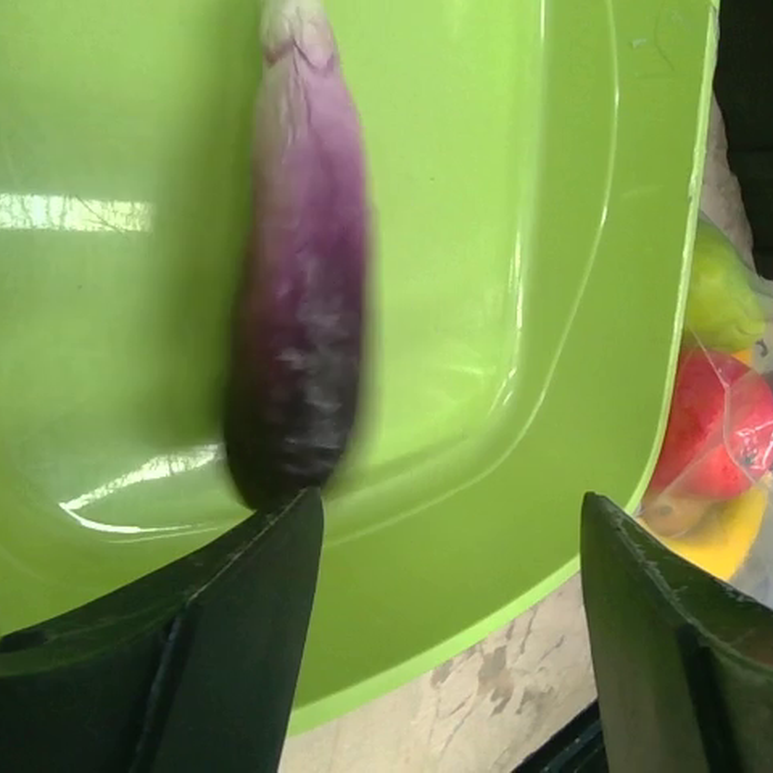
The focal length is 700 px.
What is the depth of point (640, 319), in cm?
32.0
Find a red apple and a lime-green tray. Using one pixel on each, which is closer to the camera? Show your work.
Red apple: at (723, 427), depth: about 32.2 cm
Lime-green tray: at (36, 121), depth: about 18.1 cm
Comparison: 18.1 < 32.2
Closer: lime-green tray
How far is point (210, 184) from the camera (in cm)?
22.0
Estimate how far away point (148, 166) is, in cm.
20.5
